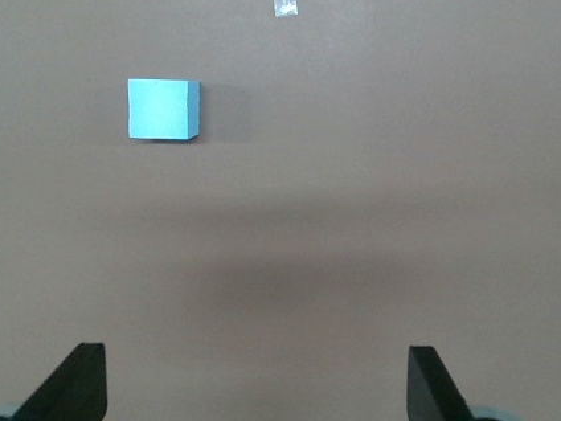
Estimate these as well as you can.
Please find the distance between the blue block at (162, 103) and the gripper's fingertips.
Answer:
406 millimeters
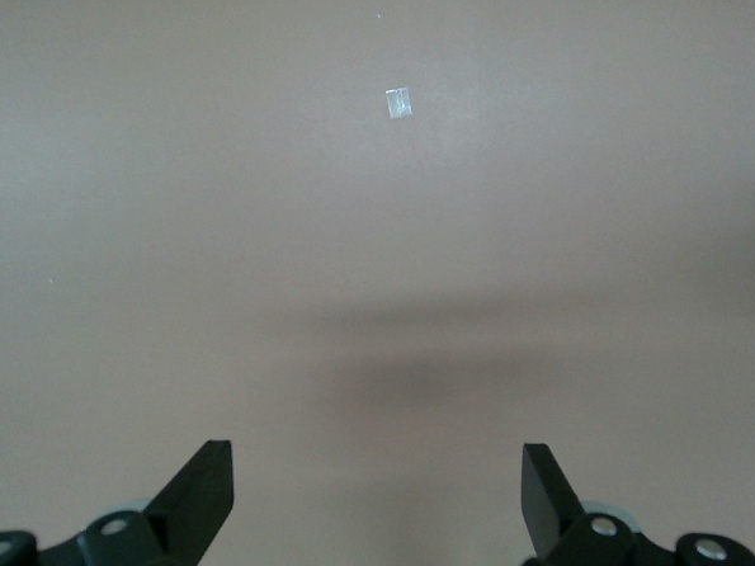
Please find the distance between the small pale scrap at (399, 97) and the gripper's fingertips.
Answer:
449 millimeters
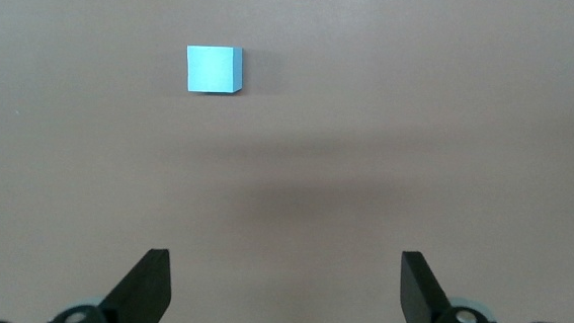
Please find the distance between the blue block at (215, 66) and the gripper's fingertips.
Answer:
403 millimeters
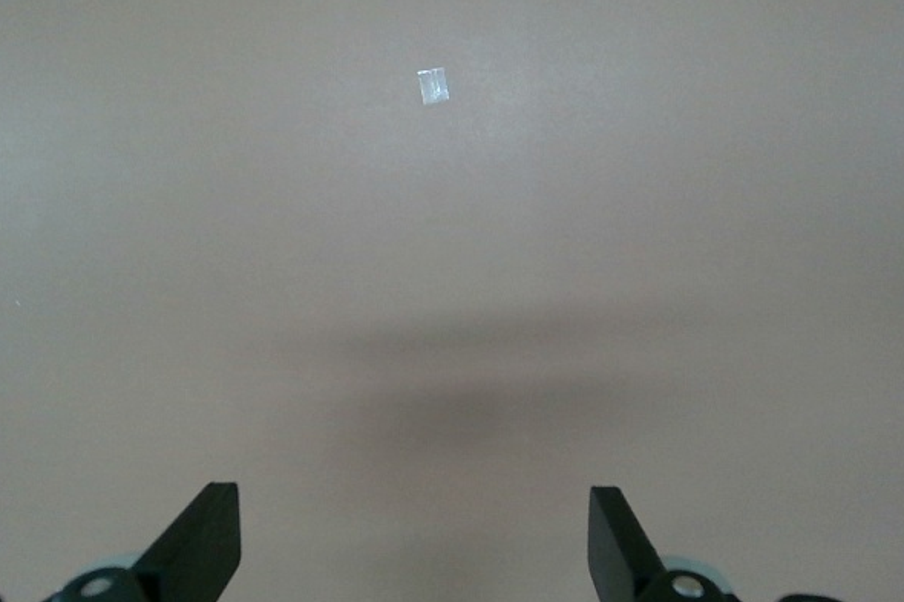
Please find the distance between the small pale scrap at (429, 78) and the gripper's fingertips.
Answer:
449 millimeters
